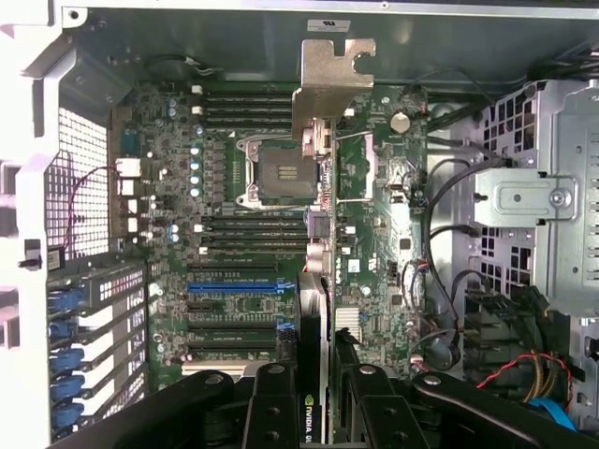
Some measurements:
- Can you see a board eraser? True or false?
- false
- Locate the motherboard and estimate the distance from the camera (centimetres).
- (x=233, y=214), 37 cm
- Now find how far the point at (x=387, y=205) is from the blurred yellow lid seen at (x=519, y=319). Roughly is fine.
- can't see any blurred yellow lid
